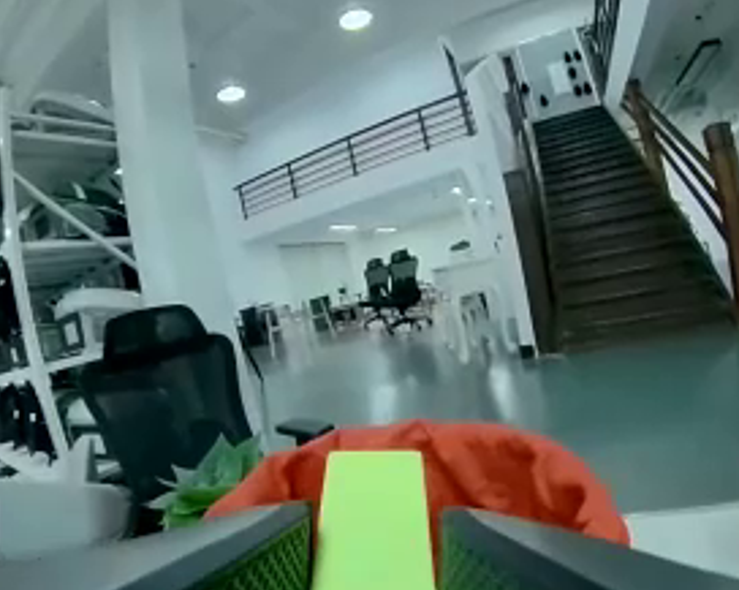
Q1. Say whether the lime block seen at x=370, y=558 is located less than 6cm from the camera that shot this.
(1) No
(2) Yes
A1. 1

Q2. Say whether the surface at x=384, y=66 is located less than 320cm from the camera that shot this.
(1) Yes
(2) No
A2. 2

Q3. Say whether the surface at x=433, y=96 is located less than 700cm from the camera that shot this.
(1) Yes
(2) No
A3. 1

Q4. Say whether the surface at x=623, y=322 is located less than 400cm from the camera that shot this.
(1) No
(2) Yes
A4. 2

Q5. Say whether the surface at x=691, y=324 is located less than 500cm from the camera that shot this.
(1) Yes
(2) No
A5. 1

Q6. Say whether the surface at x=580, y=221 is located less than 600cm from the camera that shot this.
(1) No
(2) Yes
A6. 2

